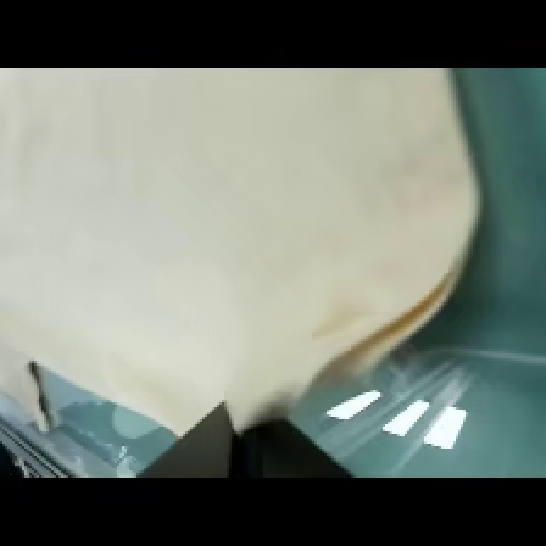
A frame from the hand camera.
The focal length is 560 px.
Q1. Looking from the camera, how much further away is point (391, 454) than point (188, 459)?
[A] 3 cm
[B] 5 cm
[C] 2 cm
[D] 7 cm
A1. B

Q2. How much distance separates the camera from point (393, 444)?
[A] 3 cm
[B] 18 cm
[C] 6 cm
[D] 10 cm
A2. B

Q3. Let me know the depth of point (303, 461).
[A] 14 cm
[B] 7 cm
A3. A

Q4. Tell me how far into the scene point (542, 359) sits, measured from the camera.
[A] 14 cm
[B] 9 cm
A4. A

